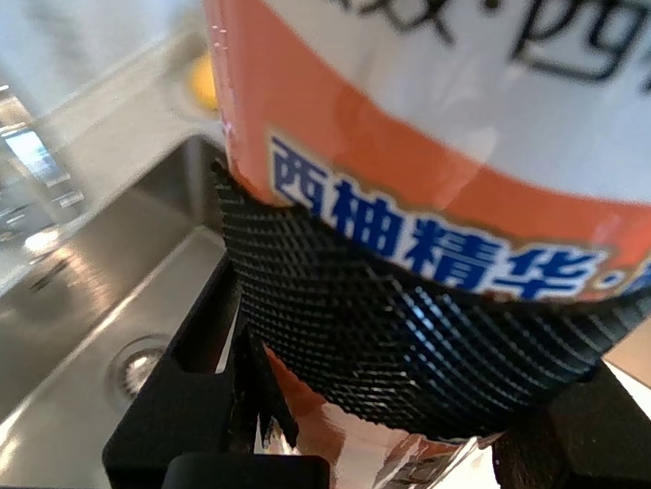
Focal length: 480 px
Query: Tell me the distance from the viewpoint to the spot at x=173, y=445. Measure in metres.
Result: around 0.073 metres
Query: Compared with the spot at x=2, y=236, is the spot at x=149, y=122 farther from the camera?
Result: yes
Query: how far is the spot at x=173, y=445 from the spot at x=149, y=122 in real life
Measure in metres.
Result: around 0.641 metres
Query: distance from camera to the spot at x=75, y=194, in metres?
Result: around 0.573 metres
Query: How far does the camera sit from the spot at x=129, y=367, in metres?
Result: around 0.665 metres
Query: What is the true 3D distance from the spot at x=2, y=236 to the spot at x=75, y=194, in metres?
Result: around 0.093 metres
